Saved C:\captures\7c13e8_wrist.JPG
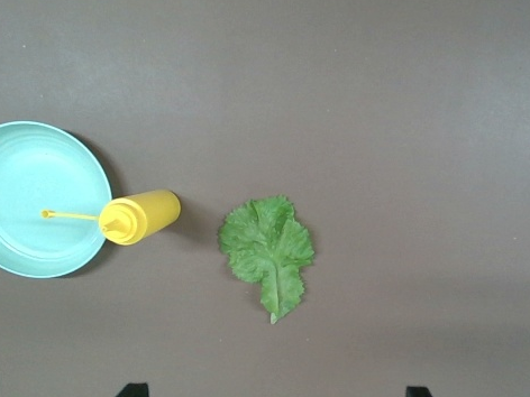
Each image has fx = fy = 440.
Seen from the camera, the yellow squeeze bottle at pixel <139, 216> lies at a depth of 43 cm.
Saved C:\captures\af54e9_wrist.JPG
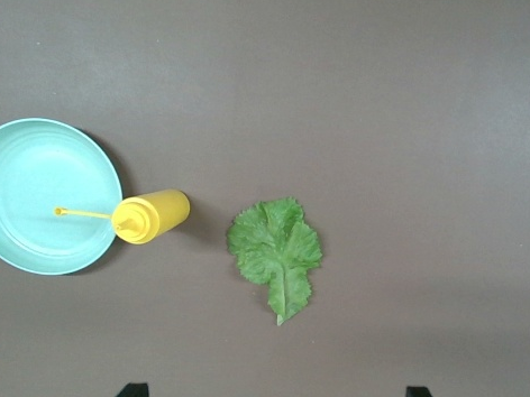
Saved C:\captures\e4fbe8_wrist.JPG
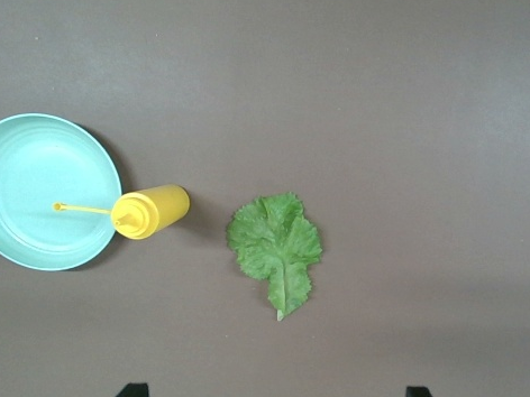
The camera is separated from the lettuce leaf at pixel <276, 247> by 57 cm.
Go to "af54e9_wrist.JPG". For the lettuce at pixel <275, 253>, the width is 11 cm.
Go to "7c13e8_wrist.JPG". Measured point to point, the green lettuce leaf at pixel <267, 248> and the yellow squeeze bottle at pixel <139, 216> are 18 cm apart.
